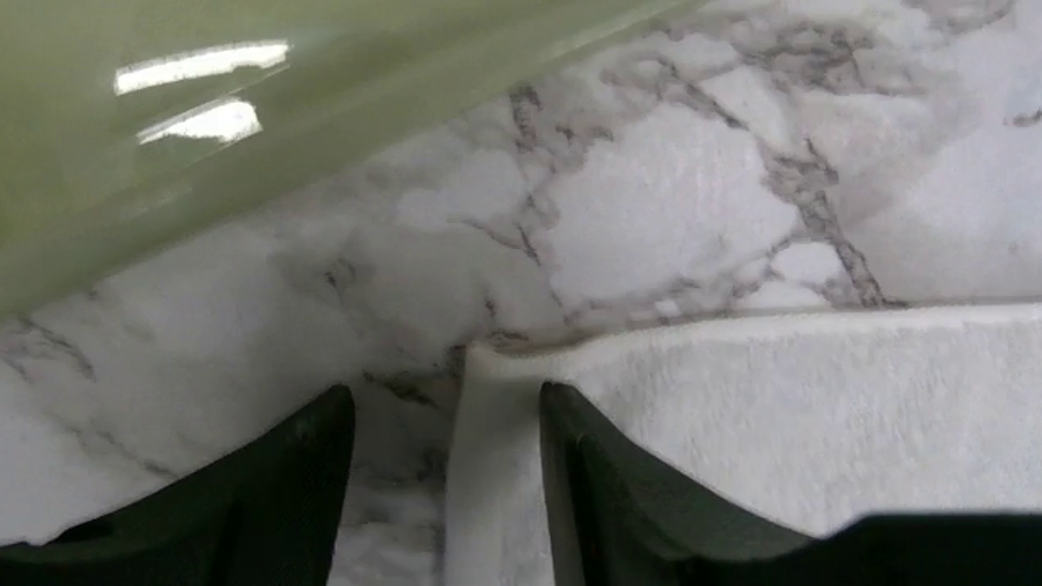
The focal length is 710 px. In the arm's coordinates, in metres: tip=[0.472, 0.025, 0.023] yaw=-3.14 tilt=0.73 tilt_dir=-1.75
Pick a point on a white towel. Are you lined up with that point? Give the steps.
White towel: at (839, 415)
Going straight down, the gripper lands at: (440, 390)
Error right in the image ≈ 0.098 m
Error up in the image ≈ -0.011 m
Image right, in the arm's axes = (cos(yaw), sin(yaw)) = (cos(-3.14), sin(-3.14)) = (-1.000, -0.002)
Image up, in the arm's axes = (-sin(yaw), cos(yaw)) = (0.002, -1.000)
Move = error right × image right + error up × image up = 0.098 × (-1.000, -0.002) + (-0.011) × (0.002, -1.000) = (-0.098, 0.011) m
Target = tip + move = (0.472, 0.025) + (-0.098, 0.011) = (0.374, 0.036) m
Length of the move = √((-0.098)² + 0.011²) = 0.099 m
Lined up (within 0.02 m)? 0.099 ≥ 0.02, so no
